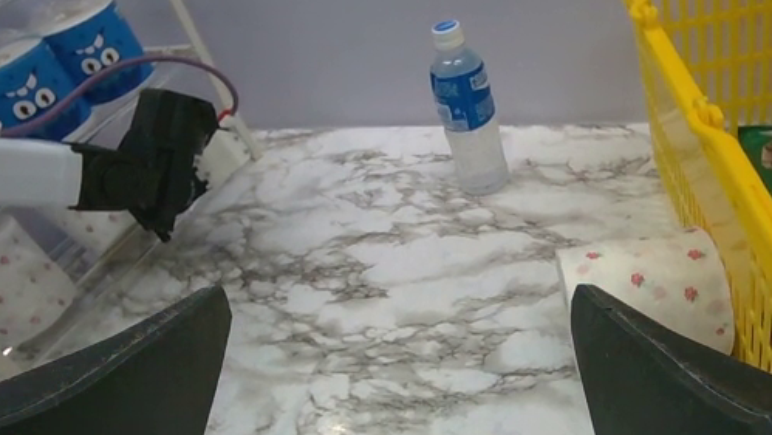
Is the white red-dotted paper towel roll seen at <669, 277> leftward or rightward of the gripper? right
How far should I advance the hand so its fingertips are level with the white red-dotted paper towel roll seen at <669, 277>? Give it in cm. approximately 17.7cm
